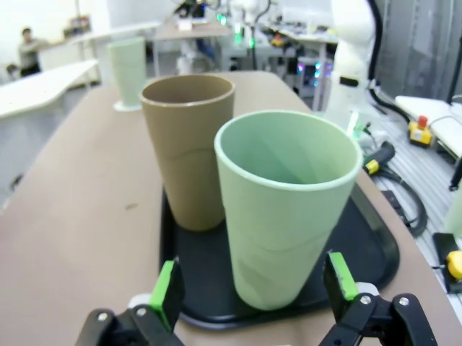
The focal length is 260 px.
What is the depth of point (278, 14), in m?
2.241
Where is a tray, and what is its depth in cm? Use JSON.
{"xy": [212, 305], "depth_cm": 22.5}
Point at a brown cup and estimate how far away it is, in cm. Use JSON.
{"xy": [186, 108], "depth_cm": 19.3}
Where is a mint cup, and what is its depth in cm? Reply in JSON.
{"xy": [289, 165], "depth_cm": 19.7}
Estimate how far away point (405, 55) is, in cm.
275.0
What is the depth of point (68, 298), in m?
0.218
